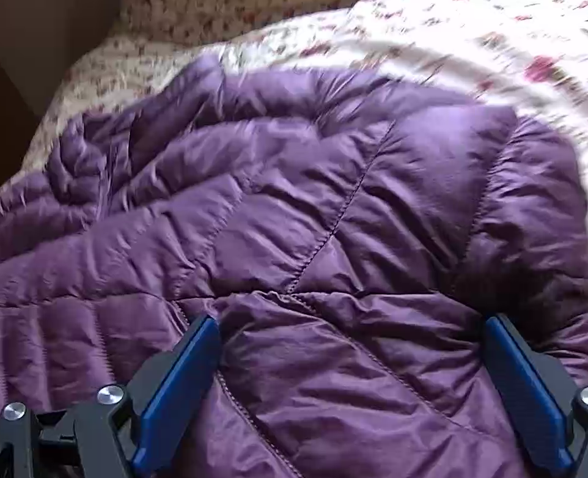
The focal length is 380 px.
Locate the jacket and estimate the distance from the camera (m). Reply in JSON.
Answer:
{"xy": [287, 241], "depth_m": 0.138}

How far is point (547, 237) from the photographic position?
0.10 metres

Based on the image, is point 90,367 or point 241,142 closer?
point 90,367

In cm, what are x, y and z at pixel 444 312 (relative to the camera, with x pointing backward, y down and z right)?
(-11.2, 2.4, 4.7)

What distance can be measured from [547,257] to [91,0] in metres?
1.46

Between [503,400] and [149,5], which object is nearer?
[503,400]

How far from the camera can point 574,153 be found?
11.8 cm

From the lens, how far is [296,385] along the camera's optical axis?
4.23 inches

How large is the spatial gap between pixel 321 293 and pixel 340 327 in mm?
13

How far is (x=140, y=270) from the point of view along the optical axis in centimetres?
15.5

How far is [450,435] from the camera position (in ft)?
0.29

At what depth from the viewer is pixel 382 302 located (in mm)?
117

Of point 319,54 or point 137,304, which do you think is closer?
point 137,304

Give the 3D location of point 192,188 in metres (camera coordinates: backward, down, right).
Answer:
(-0.190, -0.025, -0.053)

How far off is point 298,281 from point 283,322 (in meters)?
0.01

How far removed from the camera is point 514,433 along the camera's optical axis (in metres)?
0.08

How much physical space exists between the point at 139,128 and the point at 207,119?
0.188 ft

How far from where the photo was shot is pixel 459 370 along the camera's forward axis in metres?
0.10
